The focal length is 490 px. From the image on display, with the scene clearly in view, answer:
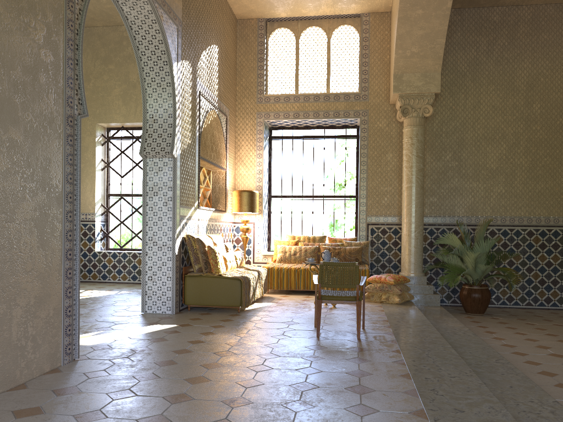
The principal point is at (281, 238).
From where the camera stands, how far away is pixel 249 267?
12.1 m

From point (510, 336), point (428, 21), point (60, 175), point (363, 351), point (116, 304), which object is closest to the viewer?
point (60, 175)

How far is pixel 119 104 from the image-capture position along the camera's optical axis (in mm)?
15071

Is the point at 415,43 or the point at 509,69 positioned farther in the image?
the point at 509,69

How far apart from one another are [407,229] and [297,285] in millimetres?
3294

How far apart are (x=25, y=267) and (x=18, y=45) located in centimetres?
234

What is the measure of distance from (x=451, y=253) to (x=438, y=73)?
15.4ft

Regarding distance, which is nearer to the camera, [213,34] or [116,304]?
[116,304]

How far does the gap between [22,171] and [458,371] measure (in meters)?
5.50

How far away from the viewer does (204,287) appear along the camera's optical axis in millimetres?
9937

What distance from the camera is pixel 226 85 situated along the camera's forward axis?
13.4 metres

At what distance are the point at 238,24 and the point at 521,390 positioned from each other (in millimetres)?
12636

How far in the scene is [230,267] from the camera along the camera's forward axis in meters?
10.9

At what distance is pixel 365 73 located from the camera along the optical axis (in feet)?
45.9

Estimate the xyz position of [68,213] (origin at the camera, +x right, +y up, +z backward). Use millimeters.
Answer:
(-2636, 306, -6023)

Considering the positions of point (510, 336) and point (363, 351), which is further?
point (510, 336)

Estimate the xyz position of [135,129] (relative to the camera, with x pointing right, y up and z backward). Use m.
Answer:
(-4.69, 3.49, -15.63)

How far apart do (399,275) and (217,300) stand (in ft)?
15.3

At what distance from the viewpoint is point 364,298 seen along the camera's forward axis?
27.7ft

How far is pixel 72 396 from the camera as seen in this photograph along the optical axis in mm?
4864

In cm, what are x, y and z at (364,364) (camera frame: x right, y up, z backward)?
(105, -160, -620)

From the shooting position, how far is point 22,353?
206 inches

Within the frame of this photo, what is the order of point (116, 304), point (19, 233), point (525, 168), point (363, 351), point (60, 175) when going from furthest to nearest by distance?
point (525, 168) → point (116, 304) → point (363, 351) → point (60, 175) → point (19, 233)
